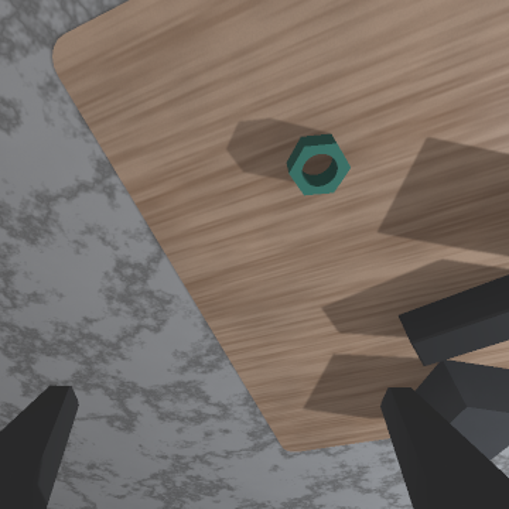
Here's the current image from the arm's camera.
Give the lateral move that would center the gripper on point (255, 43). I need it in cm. Looks like 1.1 centimeters to the right.
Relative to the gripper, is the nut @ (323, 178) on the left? No
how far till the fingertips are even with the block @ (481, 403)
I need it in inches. Around 2.9 inches to go.
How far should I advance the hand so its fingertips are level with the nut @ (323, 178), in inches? That'd be 4.3 inches.
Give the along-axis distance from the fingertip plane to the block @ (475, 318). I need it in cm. The block @ (475, 318) is 8.8 centimeters ahead.
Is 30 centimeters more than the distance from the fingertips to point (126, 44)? Yes
